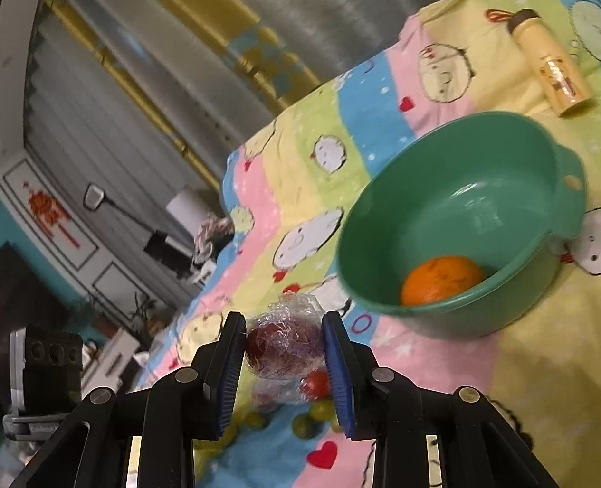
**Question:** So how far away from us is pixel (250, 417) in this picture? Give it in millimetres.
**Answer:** 251 mm

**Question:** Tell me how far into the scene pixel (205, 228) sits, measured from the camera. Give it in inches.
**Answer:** 37.5 in

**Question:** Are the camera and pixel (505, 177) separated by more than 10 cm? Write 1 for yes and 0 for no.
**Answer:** 1

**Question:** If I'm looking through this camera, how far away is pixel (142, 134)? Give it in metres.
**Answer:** 1.305 m

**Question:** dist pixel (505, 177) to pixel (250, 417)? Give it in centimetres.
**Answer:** 34.2 cm

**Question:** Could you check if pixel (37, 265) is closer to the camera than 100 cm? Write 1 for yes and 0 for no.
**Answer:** 0

